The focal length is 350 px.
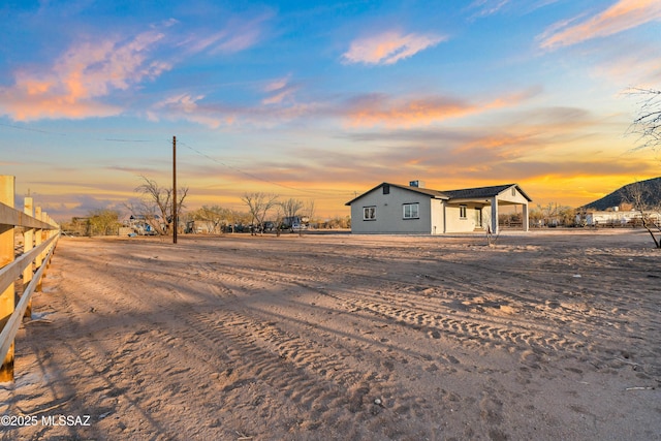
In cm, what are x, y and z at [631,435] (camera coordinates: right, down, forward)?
(194, 138, 224)

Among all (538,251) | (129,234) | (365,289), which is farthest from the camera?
(129,234)

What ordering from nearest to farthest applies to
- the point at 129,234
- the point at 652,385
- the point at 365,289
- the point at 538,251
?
the point at 652,385 < the point at 365,289 < the point at 538,251 < the point at 129,234

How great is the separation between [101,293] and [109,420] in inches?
193

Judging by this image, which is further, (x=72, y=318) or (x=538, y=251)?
(x=538, y=251)

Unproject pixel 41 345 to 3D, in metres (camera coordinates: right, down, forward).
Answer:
(-3.17, 1.37, 3.81)

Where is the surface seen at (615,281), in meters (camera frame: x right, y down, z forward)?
(5.88, 1.26, 7.18)

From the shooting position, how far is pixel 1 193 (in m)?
3.15

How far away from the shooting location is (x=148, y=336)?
4.13 m

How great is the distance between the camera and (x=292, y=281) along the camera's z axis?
7.60 meters

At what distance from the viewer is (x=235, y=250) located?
15.3 m

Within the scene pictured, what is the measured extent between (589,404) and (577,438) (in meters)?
0.52

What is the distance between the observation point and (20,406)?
2582mm

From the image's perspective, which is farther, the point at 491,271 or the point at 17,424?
the point at 491,271

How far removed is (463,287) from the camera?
6.82 m

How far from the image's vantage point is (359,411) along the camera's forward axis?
99.0 inches

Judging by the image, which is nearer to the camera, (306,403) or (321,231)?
(306,403)

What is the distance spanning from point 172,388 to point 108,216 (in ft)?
157

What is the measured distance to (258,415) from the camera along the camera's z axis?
2480 millimetres

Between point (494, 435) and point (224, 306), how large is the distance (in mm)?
4247

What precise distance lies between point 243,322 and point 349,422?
2.57 m

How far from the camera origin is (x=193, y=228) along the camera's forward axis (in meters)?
45.2

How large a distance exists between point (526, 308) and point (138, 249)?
16.3 metres
